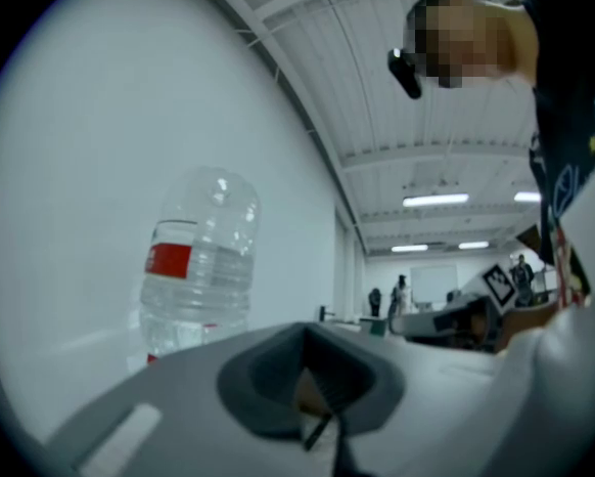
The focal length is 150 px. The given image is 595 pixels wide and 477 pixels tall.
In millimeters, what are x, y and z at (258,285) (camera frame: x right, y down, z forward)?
(-199, 233, 743)

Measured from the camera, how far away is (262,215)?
2.728ft

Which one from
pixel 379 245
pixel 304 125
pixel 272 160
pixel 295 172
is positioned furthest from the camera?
pixel 379 245

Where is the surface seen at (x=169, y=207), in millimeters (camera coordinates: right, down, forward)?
(-266, -67, 268)

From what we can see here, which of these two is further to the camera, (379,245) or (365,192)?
(379,245)

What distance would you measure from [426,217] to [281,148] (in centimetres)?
364.6

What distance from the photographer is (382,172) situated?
2246mm

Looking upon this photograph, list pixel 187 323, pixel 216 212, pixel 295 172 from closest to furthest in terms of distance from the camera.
pixel 187 323
pixel 216 212
pixel 295 172

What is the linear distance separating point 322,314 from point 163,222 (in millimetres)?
1367

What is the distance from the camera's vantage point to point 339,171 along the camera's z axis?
6.850ft

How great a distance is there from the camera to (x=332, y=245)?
1973mm

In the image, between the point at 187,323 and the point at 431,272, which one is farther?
the point at 431,272

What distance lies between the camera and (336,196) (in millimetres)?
2546

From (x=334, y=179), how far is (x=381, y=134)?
3.427 ft

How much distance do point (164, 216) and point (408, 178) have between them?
3095mm

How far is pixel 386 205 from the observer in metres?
3.10

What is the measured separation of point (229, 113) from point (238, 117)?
0.07m

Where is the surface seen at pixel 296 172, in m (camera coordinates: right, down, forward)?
(-0.007, -0.562, 1.261)

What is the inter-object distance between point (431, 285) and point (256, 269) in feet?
14.36

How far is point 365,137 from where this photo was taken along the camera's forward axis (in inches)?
67.01

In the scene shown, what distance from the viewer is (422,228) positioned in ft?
12.39

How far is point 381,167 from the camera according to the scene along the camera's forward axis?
84.55 inches

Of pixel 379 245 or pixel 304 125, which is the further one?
pixel 379 245
